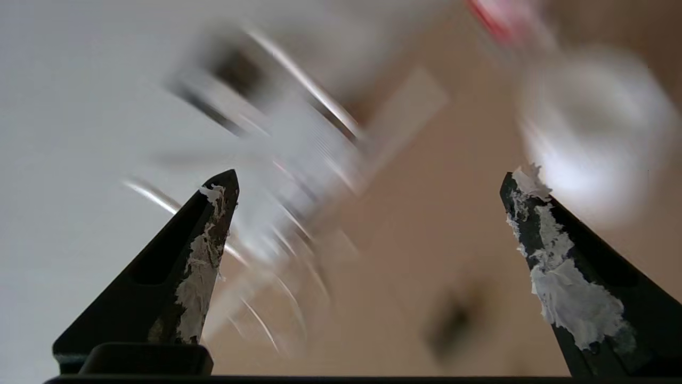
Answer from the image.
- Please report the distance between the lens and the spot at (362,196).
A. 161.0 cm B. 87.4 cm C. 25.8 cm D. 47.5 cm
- D
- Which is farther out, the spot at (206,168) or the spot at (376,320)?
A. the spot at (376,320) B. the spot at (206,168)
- B
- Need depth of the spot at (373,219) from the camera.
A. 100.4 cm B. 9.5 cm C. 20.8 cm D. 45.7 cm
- D
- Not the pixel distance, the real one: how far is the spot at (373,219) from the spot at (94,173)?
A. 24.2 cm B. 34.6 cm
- B
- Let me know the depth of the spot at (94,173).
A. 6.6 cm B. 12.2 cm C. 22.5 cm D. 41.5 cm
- D
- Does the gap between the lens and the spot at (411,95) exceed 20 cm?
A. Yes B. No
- A
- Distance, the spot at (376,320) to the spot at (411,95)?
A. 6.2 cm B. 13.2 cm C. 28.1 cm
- C
